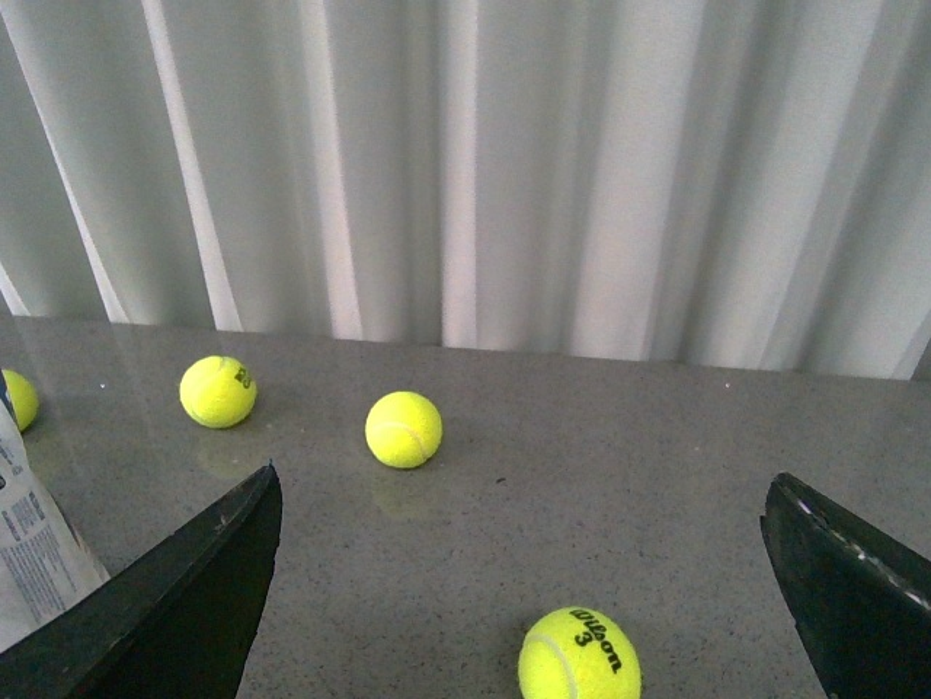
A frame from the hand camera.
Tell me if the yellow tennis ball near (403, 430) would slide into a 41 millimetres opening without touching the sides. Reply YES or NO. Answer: NO
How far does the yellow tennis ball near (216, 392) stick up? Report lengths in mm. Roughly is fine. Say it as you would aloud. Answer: Sixty-two millimetres
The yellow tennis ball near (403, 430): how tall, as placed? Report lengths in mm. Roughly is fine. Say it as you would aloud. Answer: Sixty-two millimetres
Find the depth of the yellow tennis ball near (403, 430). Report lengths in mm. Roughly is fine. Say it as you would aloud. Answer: Four hundred ninety-five millimetres
